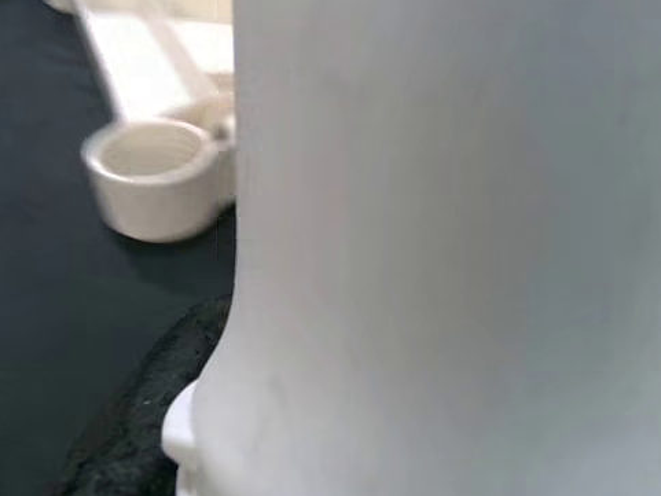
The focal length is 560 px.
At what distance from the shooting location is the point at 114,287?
0.767 ft

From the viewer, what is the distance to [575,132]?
0.054 metres

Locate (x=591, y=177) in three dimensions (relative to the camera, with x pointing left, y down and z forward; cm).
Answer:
(-2.7, -0.7, 5.6)

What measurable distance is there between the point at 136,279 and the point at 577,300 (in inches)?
8.25

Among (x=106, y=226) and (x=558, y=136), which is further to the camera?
(x=106, y=226)

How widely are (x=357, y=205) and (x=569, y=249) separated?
23 millimetres

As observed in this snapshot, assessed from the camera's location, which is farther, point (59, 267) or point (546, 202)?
point (59, 267)

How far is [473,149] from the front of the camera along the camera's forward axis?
0.178 ft

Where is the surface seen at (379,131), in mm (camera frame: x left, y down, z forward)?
(-5, -12, 56)

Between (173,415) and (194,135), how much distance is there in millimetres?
238

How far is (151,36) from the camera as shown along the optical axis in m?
0.393

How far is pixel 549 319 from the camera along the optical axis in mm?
59

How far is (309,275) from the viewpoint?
0.200 ft

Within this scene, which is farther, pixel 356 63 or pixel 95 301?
pixel 95 301

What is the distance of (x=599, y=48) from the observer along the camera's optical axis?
5.3cm

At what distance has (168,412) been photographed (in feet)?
0.201

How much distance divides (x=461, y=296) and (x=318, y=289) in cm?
1.5

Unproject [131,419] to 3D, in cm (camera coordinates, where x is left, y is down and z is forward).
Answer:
(2.2, 1.9, 6.2)

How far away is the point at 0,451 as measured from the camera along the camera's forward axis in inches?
7.02

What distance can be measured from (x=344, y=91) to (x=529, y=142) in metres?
0.019
